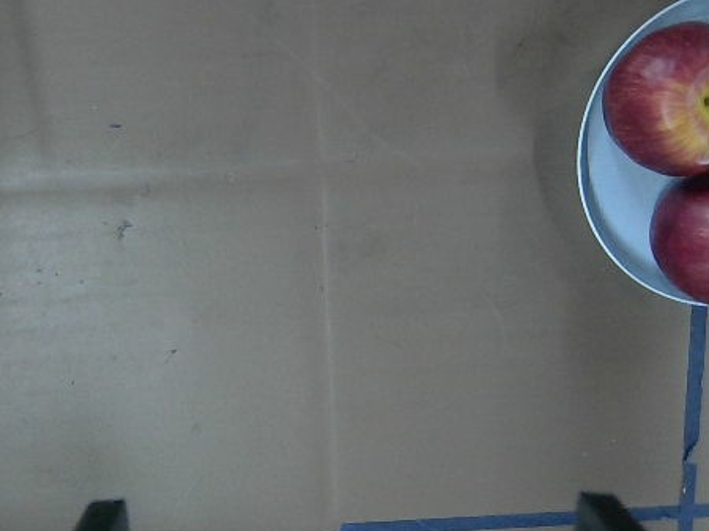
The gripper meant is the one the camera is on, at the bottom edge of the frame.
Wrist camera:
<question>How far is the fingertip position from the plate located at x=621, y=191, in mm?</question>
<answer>The gap from the gripper tips to the plate located at x=621, y=191 is around 340 millimetres.</answer>
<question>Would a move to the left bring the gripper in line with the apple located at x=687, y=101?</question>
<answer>Nope</answer>
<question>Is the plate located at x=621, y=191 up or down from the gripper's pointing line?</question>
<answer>To aim directly at the plate located at x=621, y=191, the end effector must shift, in its own frame, up.</answer>
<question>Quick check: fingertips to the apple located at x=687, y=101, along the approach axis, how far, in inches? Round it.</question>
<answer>In the pointing direction, the distance still to close between the jaws and the apple located at x=687, y=101 is 8 inches.</answer>
